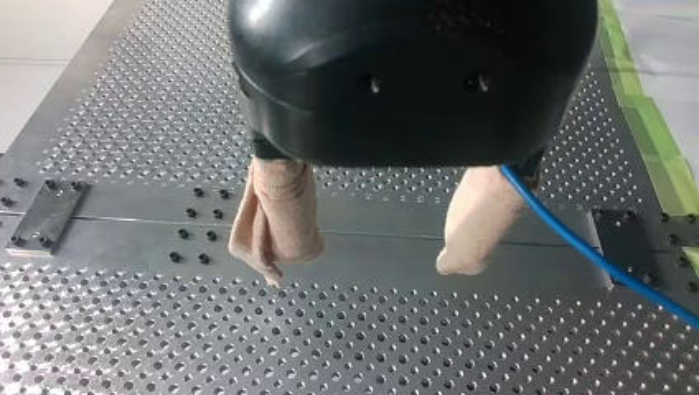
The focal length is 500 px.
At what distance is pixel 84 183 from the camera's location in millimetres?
586

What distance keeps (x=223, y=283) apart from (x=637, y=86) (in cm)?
62.2

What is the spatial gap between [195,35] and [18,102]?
0.277 metres

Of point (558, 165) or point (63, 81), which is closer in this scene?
point (558, 165)

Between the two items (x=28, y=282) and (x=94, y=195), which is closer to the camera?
(x=28, y=282)

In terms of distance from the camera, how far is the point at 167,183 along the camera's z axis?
0.590 m

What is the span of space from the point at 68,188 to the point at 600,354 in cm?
58.9

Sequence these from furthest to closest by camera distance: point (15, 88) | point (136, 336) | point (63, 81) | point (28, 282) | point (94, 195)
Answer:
point (15, 88) > point (63, 81) > point (94, 195) > point (28, 282) > point (136, 336)

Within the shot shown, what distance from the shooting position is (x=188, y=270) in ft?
1.687

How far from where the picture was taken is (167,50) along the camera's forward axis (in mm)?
758

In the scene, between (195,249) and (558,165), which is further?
(558,165)

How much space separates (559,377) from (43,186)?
58.3cm

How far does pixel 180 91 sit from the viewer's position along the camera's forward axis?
0.699 metres

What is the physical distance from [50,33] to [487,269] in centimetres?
85.0

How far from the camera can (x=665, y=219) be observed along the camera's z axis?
0.557 m

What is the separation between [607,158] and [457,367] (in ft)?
1.127

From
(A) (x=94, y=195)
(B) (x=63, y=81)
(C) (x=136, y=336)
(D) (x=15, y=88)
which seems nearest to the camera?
(C) (x=136, y=336)

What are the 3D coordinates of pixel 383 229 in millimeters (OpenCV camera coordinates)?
(31, 18, 549)

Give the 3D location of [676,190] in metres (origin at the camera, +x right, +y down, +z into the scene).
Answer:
(0.376, -0.027, 0.588)

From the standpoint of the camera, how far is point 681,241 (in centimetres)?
53.8

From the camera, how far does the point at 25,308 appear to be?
486mm

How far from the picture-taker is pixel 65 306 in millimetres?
488

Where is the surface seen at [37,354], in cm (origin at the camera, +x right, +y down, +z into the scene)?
(-29.0, 12.9, 45.7)
